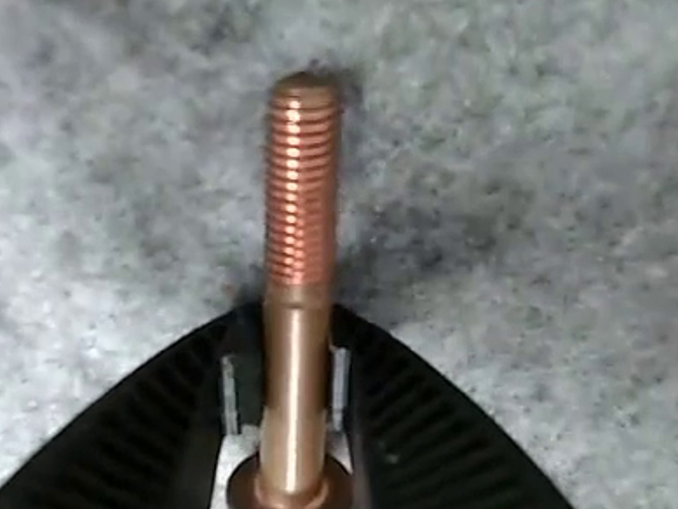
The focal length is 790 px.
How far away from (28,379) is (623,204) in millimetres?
91

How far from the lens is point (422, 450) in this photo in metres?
0.096

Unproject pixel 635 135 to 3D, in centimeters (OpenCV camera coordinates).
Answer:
(3.9, -1.6, 10.4)

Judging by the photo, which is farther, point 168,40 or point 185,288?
point 185,288

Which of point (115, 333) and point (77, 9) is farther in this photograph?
point (115, 333)

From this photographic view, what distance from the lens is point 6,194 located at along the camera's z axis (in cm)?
10.2

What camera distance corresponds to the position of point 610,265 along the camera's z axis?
0.382 ft

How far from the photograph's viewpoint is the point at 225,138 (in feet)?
0.330

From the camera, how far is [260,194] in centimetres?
10.6

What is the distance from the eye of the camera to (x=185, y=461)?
0.096m

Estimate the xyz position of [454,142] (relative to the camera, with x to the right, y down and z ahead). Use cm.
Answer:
(1.5, -1.5, 10.3)

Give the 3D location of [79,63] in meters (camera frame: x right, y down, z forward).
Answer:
(-0.031, -0.023, 0.093)

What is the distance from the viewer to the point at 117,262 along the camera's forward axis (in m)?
0.110

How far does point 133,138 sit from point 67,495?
0.141ft

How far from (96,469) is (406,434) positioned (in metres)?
0.037

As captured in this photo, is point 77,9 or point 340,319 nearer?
point 77,9

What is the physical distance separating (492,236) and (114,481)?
2.32 inches

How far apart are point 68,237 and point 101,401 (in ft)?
0.074

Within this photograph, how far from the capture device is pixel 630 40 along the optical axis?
9.7 cm

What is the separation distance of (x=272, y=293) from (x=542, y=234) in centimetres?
3.9

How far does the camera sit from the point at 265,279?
0.113 meters
